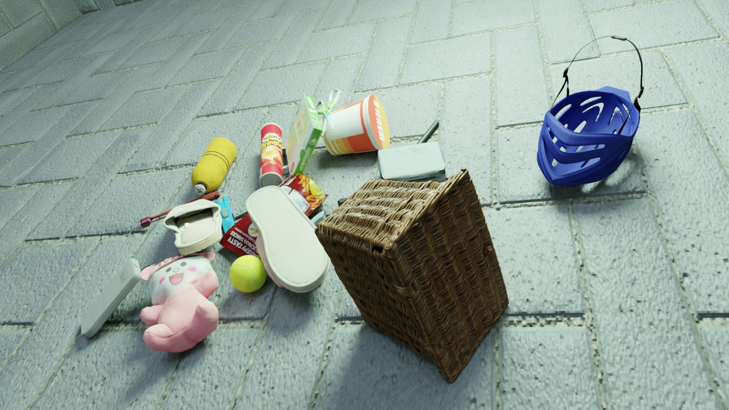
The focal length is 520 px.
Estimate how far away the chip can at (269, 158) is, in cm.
119.1
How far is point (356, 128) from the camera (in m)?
1.105
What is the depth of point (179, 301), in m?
0.872
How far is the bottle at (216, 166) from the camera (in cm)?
123.8
